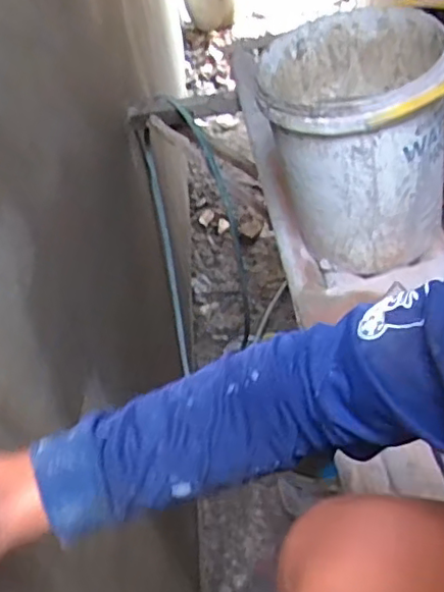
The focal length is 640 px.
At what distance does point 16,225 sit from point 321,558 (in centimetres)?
60.3

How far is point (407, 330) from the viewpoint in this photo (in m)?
0.390

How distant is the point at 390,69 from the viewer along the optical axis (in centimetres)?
113.5

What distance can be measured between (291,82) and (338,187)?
230 millimetres

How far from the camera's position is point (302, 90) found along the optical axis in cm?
111.6

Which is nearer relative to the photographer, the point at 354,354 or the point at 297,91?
the point at 354,354

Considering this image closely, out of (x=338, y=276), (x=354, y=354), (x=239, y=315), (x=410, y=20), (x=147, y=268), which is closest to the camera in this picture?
(x=354, y=354)

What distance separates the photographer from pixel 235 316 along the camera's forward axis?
2.790 m

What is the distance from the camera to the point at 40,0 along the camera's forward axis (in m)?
1.075

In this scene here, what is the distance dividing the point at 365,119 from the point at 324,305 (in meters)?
0.358

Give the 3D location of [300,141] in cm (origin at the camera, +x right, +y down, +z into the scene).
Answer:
(12.3, -24.1, 99.0)

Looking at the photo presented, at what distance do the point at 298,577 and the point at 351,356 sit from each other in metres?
0.144

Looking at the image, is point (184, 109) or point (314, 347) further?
point (184, 109)

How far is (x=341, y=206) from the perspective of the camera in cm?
102.9

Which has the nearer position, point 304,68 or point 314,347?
point 314,347

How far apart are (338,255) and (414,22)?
40.3 cm

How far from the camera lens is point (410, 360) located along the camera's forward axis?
37.6 centimetres

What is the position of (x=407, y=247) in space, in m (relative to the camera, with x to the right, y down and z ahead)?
(0.325, -0.086, 1.110)

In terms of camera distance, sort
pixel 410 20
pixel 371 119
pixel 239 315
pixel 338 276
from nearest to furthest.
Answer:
pixel 371 119, pixel 410 20, pixel 338 276, pixel 239 315

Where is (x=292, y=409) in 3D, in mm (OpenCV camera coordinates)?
(49, 79, 449)

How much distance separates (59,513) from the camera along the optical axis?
0.425m

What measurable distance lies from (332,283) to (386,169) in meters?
0.280

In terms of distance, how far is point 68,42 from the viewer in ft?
4.122
